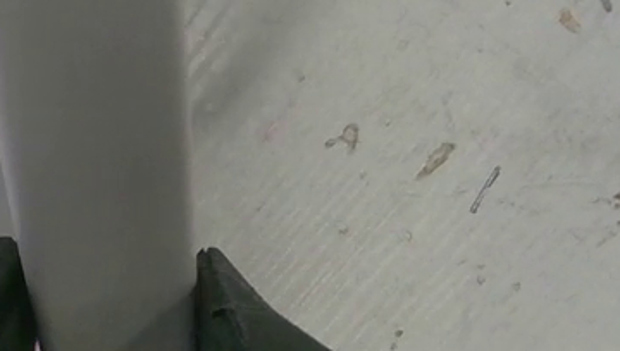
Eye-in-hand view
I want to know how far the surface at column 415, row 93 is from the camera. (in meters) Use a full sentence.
From the lens, the surface at column 415, row 93 is about 0.176 m away.
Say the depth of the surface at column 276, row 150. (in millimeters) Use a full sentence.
Relative to the camera, the surface at column 276, row 150 sits at a depth of 168 mm.
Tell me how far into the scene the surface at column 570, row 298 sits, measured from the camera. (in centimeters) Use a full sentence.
The surface at column 570, row 298 is at a depth of 21.6 cm.
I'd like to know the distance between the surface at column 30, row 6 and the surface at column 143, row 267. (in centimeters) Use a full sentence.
In the real scene, the surface at column 30, row 6 and the surface at column 143, row 267 are separated by 4.6 cm, point to point.
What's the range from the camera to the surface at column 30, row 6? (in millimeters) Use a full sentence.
The camera sees the surface at column 30, row 6 at a depth of 89 mm.
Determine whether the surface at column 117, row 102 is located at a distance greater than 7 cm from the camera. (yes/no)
Yes
